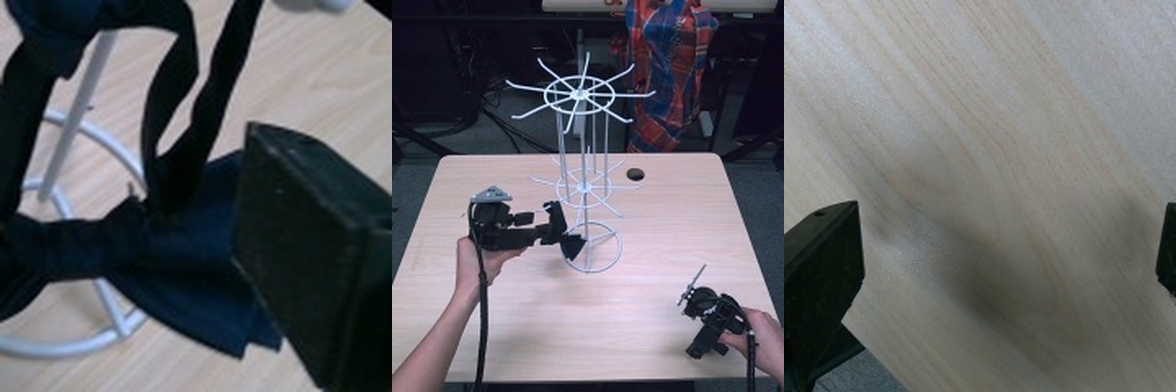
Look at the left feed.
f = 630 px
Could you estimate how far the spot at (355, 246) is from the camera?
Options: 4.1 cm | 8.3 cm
8.3 cm
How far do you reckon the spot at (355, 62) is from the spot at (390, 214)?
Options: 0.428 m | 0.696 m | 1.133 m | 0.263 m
0.428 m
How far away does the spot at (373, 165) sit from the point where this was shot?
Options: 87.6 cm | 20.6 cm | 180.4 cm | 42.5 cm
42.5 cm
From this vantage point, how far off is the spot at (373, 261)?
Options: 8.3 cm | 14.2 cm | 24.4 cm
8.3 cm
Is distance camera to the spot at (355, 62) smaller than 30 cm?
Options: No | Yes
No
